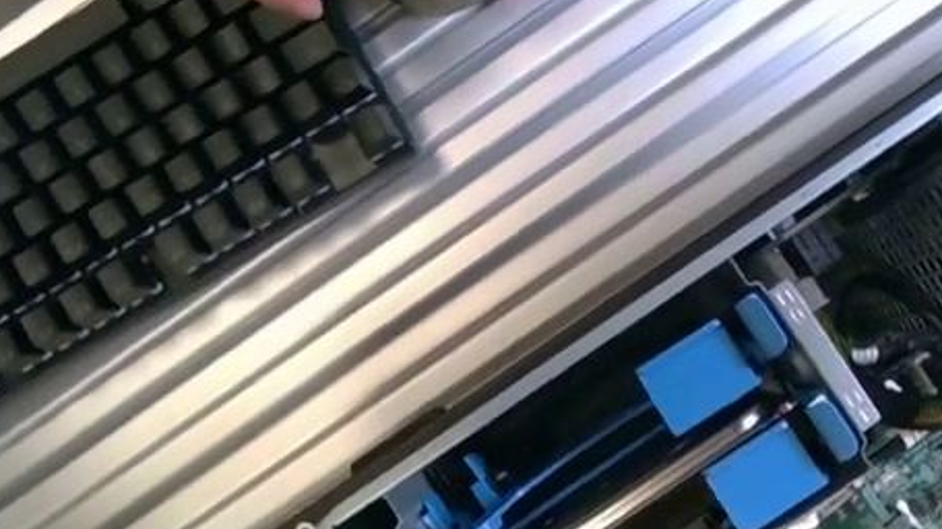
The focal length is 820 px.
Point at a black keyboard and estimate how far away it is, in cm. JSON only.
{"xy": [127, 166], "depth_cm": 34.2}
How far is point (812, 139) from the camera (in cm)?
37.1
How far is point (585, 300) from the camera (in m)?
0.37
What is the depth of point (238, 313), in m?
0.38
